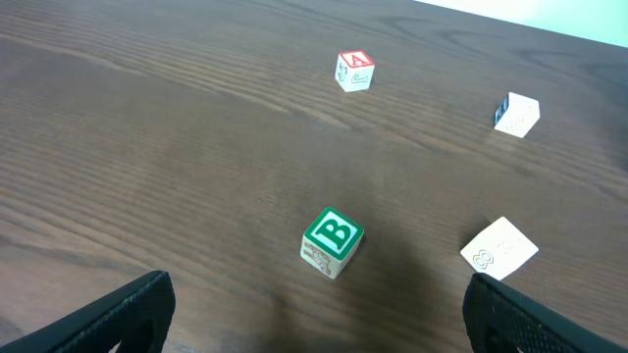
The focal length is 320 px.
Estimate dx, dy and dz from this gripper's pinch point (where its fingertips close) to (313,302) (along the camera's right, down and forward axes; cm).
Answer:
(-0.1, 4.8, 11.0)

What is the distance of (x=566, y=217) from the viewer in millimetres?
273

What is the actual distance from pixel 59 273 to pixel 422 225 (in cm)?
25.3

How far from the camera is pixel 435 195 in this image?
0.27 metres

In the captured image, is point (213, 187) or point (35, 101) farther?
point (35, 101)

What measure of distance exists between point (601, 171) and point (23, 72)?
22.91 inches

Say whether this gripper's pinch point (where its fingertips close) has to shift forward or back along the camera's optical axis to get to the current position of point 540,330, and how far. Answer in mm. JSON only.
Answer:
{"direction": "back", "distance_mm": 31}

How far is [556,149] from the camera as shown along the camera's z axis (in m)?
0.33

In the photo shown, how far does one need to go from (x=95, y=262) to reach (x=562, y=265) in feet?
1.10

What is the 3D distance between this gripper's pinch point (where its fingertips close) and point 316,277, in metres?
0.12

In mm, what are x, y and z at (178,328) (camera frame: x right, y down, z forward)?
(-82, 90, 187)

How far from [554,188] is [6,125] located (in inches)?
19.20

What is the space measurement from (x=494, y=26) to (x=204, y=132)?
47.5 centimetres

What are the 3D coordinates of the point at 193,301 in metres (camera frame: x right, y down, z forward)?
(-0.077, 0.078, 0.198)

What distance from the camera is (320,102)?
332 millimetres

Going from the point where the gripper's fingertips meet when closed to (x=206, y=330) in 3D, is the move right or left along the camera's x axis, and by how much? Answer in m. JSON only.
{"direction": "left", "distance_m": 0.065}

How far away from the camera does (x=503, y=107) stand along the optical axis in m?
0.33

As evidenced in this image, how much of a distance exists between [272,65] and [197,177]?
0.17 m

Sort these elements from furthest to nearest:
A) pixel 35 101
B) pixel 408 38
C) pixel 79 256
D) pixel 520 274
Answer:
pixel 408 38 > pixel 35 101 > pixel 520 274 > pixel 79 256

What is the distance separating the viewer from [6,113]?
27.6 centimetres

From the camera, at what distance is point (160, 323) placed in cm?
8.9

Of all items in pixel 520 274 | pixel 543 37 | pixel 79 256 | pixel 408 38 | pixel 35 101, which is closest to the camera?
pixel 79 256

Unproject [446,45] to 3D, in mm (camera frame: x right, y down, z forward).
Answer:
(181, -183, 440)

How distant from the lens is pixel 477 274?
0.09m

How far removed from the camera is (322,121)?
1.028 feet

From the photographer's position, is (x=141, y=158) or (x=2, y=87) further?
(x=2, y=87)

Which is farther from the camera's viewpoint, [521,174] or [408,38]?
[408,38]
